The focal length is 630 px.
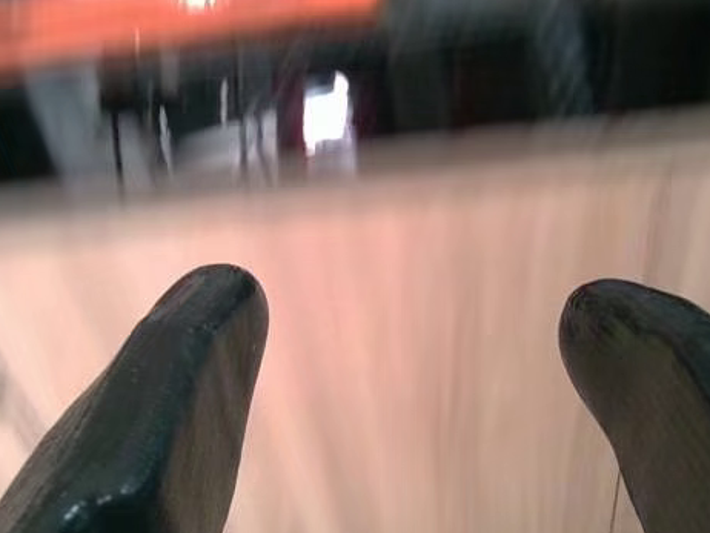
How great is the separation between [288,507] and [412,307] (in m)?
0.263

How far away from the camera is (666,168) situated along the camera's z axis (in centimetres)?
35.4

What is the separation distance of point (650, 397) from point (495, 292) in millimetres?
345

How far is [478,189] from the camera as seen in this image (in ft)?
1.220

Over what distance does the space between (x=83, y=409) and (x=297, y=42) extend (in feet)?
1.097

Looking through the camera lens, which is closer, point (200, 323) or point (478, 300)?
point (200, 323)

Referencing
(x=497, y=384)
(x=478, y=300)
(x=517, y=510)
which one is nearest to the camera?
(x=478, y=300)

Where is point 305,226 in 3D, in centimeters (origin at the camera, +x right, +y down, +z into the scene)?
(-3.1, -2.6, 39.7)

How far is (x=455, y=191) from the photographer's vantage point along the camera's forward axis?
37.4 centimetres

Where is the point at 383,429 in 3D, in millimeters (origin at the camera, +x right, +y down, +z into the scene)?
(24, 133, 505)

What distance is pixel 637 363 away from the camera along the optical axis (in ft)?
0.260

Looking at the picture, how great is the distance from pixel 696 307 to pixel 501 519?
54.7 centimetres

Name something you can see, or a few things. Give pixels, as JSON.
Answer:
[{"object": "orange cloth", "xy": [194, 0]}]

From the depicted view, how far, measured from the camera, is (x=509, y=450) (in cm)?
50.9

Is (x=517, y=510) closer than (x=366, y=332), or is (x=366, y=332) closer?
(x=366, y=332)

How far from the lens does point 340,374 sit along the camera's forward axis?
473mm

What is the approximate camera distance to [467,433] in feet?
1.644

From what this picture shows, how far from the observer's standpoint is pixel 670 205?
36.8 cm
